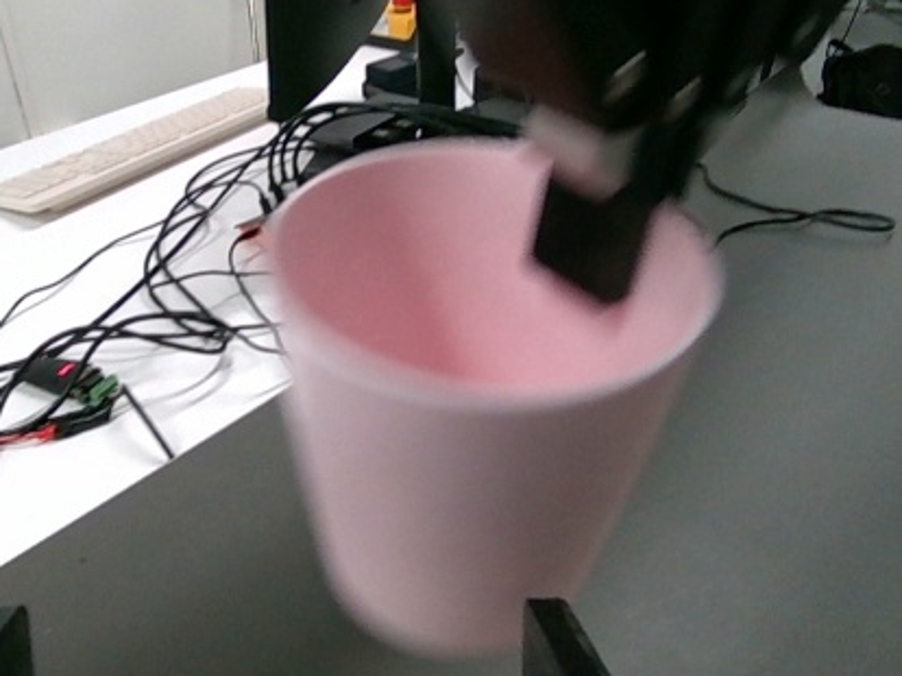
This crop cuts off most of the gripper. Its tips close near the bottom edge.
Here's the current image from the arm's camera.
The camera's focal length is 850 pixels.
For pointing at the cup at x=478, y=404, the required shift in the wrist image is up.
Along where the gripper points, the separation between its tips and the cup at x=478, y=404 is 6mm.
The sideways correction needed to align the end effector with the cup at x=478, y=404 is 39mm to the right.
